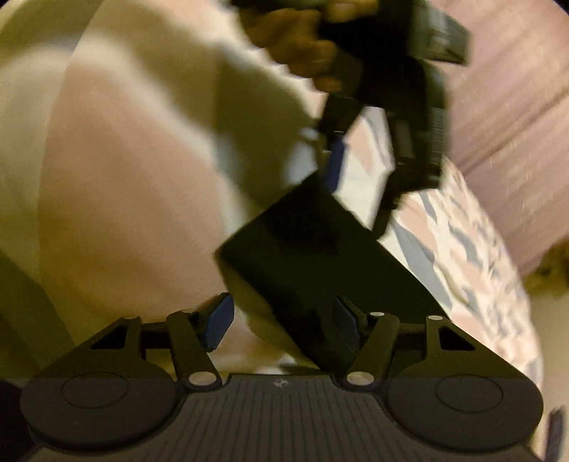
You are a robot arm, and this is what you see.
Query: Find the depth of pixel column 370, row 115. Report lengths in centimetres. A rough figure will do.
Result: 40 centimetres
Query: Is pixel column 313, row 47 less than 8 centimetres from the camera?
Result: no
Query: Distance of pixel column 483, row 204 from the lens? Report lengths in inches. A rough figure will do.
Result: 64 inches
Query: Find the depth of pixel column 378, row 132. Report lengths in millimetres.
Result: 423 millimetres
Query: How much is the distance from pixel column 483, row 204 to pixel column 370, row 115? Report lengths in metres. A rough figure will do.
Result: 1.84 metres
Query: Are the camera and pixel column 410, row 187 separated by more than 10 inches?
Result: no
